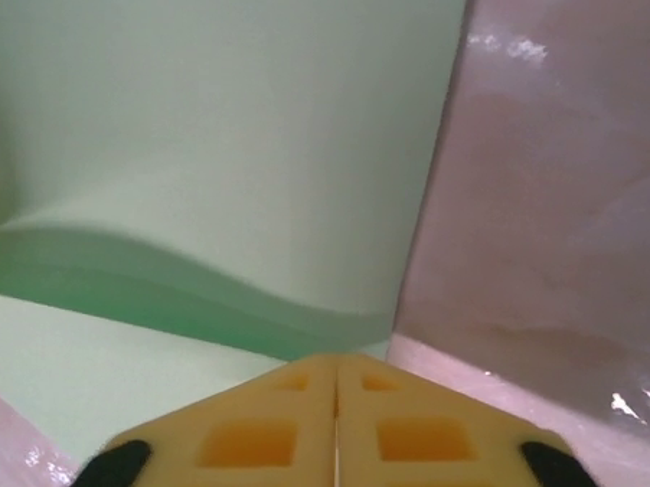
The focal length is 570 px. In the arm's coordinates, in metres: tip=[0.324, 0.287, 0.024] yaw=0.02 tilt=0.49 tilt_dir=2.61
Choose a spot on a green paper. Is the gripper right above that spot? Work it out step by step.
Green paper: at (173, 30)
Going straight down, the gripper lands at: (373, 340)
Offset right in the image ≈ -0.041 m
Offset up in the image ≈ 0.058 m
Image right, in the arm's axes = (cos(yaw), sin(yaw)) = (cos(0.02), sin(0.02)) = (1.000, 0.020)
Image up, in the arm's axes = (-sin(yaw), cos(yaw)) = (-0.020, 1.000)
Move = offset right × image right + offset up × image up = -0.041 × (1.000, 0.020) + 0.058 × (-0.020, 1.000) = (-0.042, 0.057) m
New position = tip + move = (0.324, 0.287) + (-0.042, 0.057) = (0.282, 0.344) m
Length of the move = √((-0.042)² + 0.057²) = 0.071 m
Lined up (within 0.02 m)? 0.071 ≥ 0.02, so no
